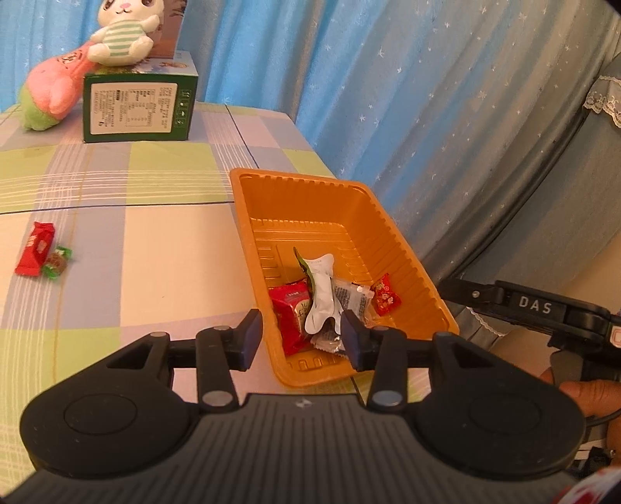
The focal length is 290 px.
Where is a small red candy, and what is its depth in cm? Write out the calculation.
Pixel: (385, 296)
Opposite edges: (376, 282), (390, 311)
Span in pixels = √((390 - 376)² + (311 - 282)²) = 32 px
Actual span ≈ 4.1 cm
Depth = focal length · actual span / span in pixels = 290 · 4.1 / 32 = 37.2 cm
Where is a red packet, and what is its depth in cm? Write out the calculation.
Pixel: (289, 310)
Opposite edges: (286, 284), (303, 350)
Span in pixels = √((303 - 286)² + (350 - 284)²) = 68 px
Actual span ≈ 6.9 cm
Depth = focal length · actual span / span in pixels = 290 · 6.9 / 68 = 29.4 cm
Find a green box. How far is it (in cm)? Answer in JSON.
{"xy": [136, 105], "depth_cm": 39.0}
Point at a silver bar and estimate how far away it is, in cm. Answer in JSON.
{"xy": [354, 297], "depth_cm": 31.1}
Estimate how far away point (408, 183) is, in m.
1.054
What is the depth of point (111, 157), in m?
0.384
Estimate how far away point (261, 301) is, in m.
0.237
